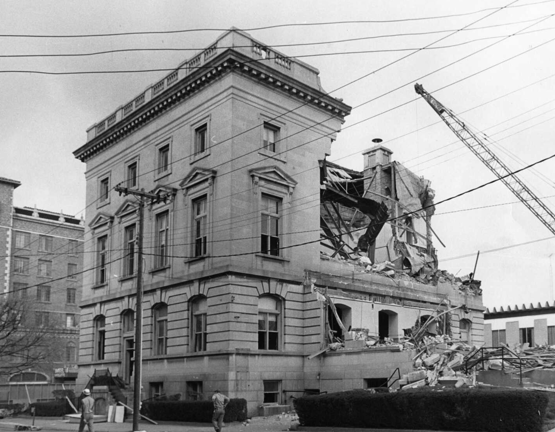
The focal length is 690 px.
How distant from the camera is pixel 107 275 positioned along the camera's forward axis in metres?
44.1

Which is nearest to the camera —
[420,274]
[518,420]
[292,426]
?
[518,420]

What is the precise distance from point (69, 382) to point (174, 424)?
46.2 metres

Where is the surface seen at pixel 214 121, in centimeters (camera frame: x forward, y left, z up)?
(3553, 321, 484)

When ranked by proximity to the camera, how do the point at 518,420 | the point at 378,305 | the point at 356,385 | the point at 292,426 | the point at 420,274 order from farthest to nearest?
the point at 420,274 → the point at 378,305 → the point at 356,385 → the point at 292,426 → the point at 518,420

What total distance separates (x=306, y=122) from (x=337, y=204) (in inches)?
395

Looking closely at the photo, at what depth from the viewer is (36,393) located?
5773 cm

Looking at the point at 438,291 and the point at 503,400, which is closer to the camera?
the point at 503,400

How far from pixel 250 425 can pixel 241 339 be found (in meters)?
4.69

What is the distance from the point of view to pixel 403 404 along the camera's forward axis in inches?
843

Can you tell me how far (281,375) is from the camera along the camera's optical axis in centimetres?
3377

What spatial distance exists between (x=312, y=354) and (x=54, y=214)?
24393 millimetres

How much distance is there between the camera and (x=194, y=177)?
36.4m

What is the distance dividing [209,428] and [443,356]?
1044 cm

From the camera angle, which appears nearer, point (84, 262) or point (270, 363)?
point (270, 363)

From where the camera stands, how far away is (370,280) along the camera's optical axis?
3880 centimetres

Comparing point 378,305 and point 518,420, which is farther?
point 378,305

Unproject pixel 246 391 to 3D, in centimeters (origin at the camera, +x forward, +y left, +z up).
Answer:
(3182, 141, -811)

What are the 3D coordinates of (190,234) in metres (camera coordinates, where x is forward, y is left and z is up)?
(36.33, 4.58, -0.97)

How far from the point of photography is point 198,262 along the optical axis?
35100 mm

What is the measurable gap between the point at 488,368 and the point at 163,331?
17850 mm

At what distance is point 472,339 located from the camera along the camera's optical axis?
4584cm

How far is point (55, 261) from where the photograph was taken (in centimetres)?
6880
